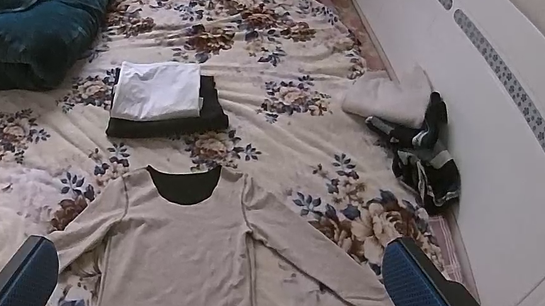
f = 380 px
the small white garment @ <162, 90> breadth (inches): 10
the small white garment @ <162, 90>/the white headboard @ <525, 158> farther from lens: small white garment
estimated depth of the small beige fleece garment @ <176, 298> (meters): 0.75
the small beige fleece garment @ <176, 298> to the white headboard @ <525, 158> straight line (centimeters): 83
